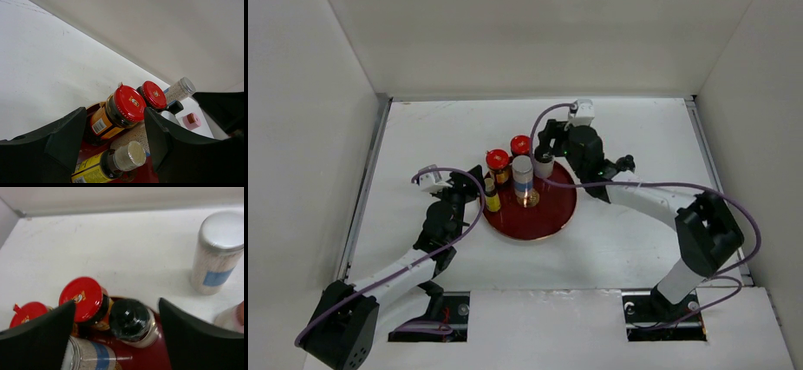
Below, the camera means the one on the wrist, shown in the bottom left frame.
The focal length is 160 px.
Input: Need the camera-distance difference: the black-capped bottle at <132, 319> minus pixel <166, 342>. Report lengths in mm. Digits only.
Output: 85
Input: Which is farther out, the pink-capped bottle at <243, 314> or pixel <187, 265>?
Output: pixel <187, 265>
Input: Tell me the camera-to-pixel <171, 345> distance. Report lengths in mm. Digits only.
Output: 104
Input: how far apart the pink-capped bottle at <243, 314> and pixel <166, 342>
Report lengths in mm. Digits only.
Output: 133
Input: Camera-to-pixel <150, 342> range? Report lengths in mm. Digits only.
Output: 268
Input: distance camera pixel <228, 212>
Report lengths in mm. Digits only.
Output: 203
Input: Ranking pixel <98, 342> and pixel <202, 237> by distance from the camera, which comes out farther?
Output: pixel <98, 342>
